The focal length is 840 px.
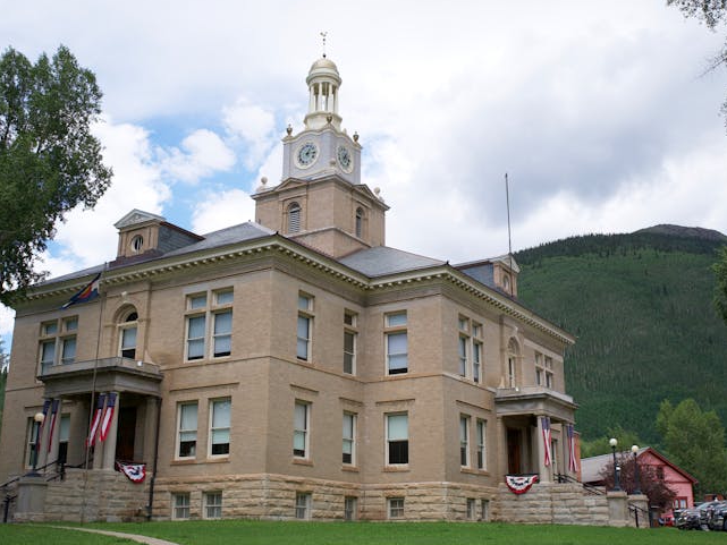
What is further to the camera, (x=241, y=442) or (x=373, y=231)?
(x=373, y=231)

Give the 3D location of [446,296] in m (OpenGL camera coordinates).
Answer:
(3.65, -1.05, -36.91)

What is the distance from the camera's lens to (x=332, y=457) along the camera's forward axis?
34.6 metres

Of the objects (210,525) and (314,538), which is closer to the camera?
(314,538)

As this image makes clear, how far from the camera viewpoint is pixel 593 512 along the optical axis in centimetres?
3363

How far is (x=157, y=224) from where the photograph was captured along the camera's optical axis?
37.5 meters

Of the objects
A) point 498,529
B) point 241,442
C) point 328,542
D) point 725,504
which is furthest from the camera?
point 725,504

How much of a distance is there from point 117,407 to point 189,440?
10.4 feet

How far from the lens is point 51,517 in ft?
95.4

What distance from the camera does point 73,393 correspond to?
109 feet

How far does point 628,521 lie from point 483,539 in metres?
14.2

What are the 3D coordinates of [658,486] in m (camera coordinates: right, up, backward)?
(20.58, -14.96, -58.26)

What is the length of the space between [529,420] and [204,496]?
17077 millimetres

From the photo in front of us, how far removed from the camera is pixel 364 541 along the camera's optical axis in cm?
1992

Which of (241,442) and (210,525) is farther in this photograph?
(241,442)

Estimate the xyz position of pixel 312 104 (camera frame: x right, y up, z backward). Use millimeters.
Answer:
(-2957, 9730, -48584)

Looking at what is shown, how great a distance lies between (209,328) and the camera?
111 ft

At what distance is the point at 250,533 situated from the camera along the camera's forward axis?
2289 centimetres

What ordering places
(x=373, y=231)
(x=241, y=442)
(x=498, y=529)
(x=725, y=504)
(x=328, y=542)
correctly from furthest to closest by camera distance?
(x=373, y=231) → (x=725, y=504) → (x=241, y=442) → (x=498, y=529) → (x=328, y=542)

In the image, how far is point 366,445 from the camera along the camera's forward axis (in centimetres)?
3660

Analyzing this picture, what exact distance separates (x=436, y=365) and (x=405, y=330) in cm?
233

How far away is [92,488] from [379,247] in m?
20.1

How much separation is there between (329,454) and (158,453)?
6.87m
